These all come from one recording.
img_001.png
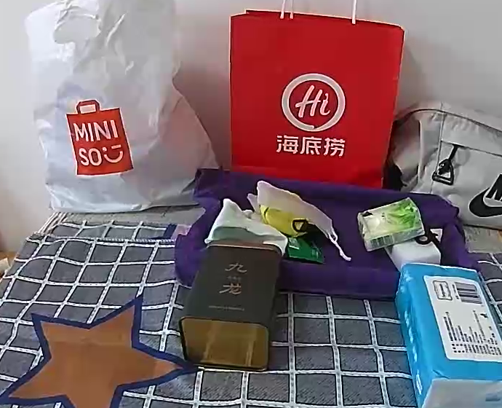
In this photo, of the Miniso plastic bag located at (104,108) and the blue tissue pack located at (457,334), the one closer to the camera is the blue tissue pack.
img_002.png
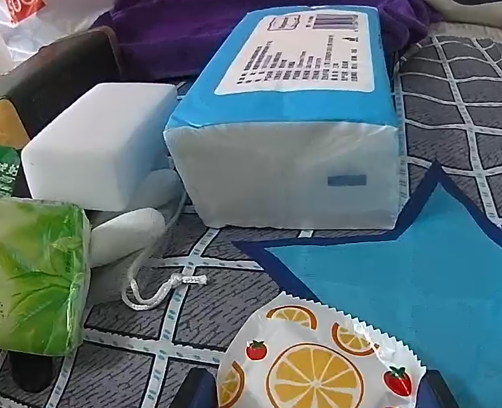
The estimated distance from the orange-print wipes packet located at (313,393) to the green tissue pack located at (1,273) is 11.8 cm.
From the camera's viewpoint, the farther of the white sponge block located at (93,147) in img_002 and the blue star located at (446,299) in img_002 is the white sponge block.
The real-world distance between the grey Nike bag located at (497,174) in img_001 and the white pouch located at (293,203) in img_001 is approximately 32.2 cm.
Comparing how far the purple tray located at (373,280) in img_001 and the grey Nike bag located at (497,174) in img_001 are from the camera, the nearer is the purple tray.
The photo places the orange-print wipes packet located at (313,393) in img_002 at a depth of 10.7 cm.
